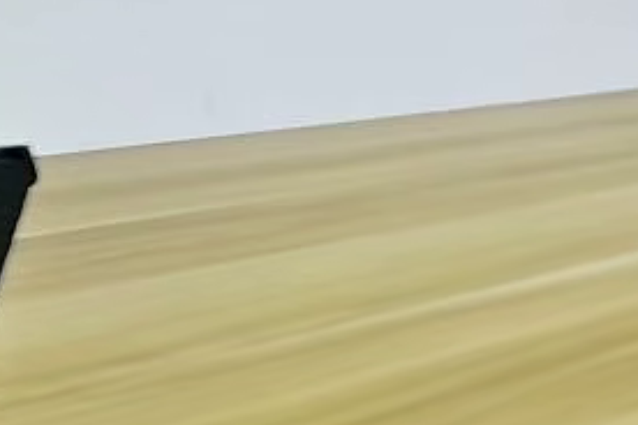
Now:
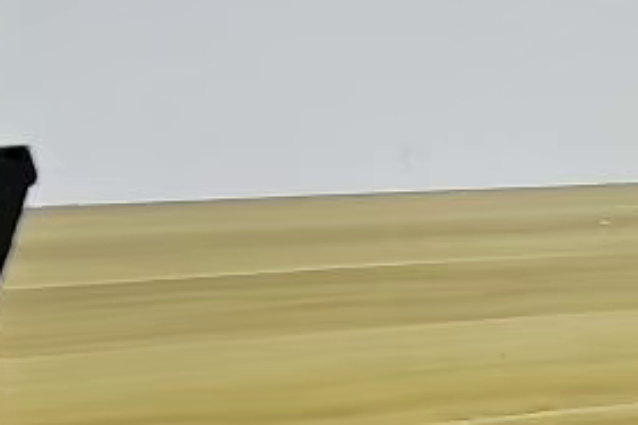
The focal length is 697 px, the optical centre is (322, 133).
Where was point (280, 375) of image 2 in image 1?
[66, 317]
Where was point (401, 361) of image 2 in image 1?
[190, 287]
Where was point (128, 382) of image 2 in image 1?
out of view
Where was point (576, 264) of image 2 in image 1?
[356, 180]
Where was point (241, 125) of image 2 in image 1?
[12, 66]
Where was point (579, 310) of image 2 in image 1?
[356, 221]
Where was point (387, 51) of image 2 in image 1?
out of view
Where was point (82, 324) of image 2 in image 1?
out of view
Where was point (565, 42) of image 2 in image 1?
out of view
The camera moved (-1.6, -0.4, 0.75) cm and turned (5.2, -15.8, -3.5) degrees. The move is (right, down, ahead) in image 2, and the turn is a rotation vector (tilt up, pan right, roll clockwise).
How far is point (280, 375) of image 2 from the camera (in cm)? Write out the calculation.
Same point in image 1: (66, 317)
Lens distortion: small
Without the rotation = (66, 317) rotated by (-5.2, 15.8, 3.5) degrees = (253, 363)
Disparity in x = 253 - 280 = -27 px
Pixels from centre = 253 - 322 = -69 px
Depth = (focal length * move right - pixels from centre * move ahead) / disparity = (697 * (-1.6) - (-69) * 0.75) / (-27) = (-1115.2 - (-51.75)) / (-27) = -1063.45 / (-27) = 39.4 cm
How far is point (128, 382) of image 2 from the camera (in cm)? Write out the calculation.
Same point in image 1: out of view, so can't triangulate
Depth by eye: about 38.5 cm
